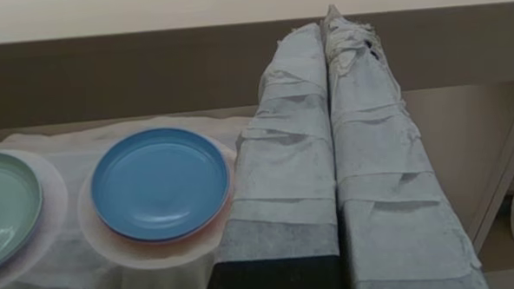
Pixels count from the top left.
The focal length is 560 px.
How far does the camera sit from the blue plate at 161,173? 32.9 inches.
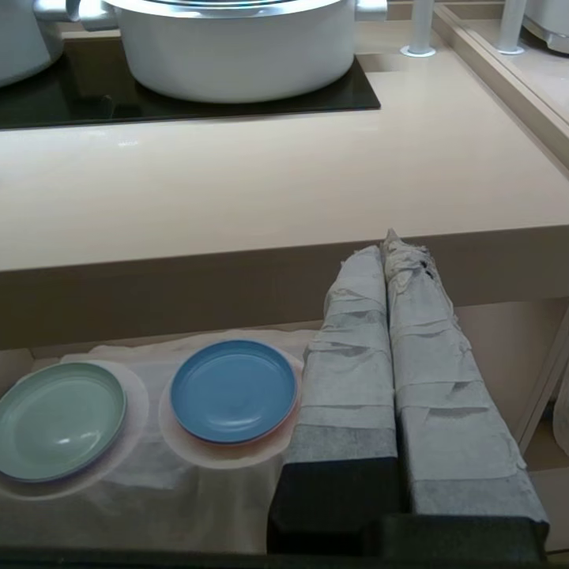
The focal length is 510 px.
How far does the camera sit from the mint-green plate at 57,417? 30.6 inches.
